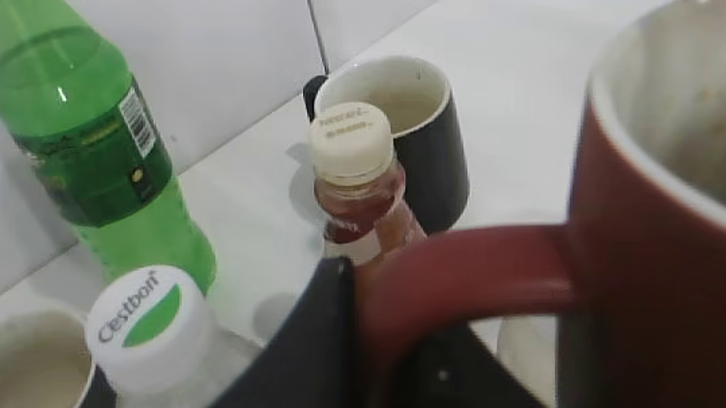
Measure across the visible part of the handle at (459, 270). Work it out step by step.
Physical size ≈ 1.2 cm
Edges: (447, 233), (477, 320)
Size in the image = √((477 − 447)² + (320 − 233)²) = 92 px
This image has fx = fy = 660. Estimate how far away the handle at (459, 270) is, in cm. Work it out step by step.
Depth = focal length × physical size / size in the image = 660 × 1.2 / 92 = 8.6 cm
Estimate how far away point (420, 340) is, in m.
0.086
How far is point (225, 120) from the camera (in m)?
0.505
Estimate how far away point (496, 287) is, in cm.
8.0
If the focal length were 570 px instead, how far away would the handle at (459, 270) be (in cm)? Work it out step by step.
Depth = focal length × physical size / size in the image = 570 × 1.2 / 92 = 7.4 cm
